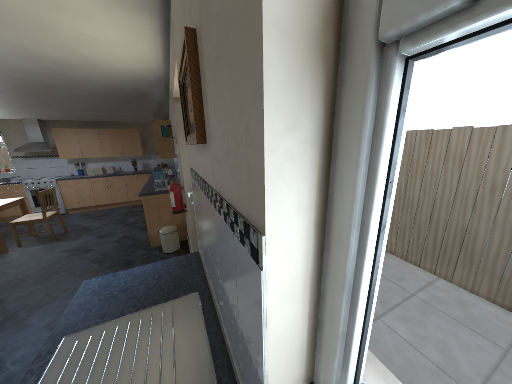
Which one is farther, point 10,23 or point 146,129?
point 146,129

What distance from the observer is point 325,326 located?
329 millimetres

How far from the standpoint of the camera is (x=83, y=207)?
15.354ft

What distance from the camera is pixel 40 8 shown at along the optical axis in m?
0.940

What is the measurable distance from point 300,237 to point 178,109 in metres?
2.066

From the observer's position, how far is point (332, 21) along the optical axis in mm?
222

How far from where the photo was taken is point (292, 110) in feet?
0.740

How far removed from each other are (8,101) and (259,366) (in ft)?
15.386

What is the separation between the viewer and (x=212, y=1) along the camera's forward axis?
325 millimetres

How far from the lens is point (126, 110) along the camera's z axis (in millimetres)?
3560

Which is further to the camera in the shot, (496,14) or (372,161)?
(372,161)

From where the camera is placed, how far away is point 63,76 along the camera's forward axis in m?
1.822

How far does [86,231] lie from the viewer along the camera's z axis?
3.588 meters

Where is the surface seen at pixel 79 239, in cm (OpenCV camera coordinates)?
(-320.6, 86.3, 327.8)

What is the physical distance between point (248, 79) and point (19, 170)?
7110 millimetres

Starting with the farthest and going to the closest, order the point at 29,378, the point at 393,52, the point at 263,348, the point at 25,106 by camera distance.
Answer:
the point at 25,106, the point at 29,378, the point at 263,348, the point at 393,52

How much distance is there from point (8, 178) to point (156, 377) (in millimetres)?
6437

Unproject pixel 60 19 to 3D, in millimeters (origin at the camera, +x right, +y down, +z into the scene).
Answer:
(-1108, -978, 1023)

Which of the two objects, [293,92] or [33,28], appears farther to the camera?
[33,28]

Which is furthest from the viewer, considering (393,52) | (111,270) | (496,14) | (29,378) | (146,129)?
(146,129)

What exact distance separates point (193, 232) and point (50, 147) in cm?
483.7

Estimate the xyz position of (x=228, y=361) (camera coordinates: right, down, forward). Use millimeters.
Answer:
(-89, 549, 584)

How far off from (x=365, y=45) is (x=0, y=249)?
5026 mm
